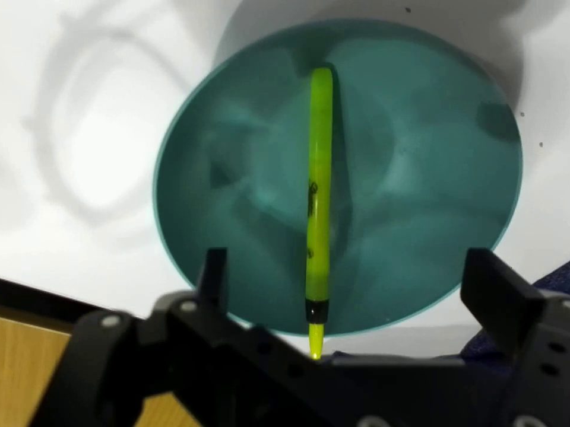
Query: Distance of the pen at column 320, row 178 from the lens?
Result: 23.1 cm
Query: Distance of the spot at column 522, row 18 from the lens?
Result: 23.1 cm
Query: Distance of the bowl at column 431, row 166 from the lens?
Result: 25.7 cm
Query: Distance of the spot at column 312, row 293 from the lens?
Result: 24.2 cm
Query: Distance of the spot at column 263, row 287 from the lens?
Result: 25.0 cm
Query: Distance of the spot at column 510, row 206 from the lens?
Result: 21.7 cm
